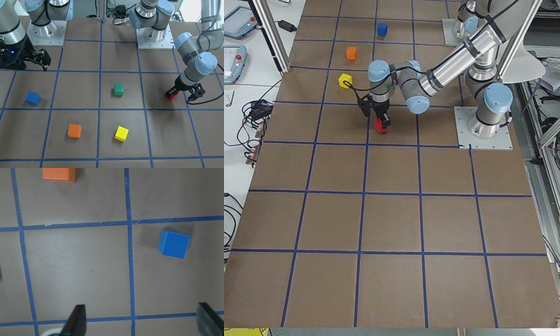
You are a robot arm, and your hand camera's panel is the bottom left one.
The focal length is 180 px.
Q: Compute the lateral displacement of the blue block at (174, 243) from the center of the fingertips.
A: right 0.085 meters
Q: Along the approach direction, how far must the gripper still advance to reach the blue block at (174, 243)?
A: approximately 0.218 meters
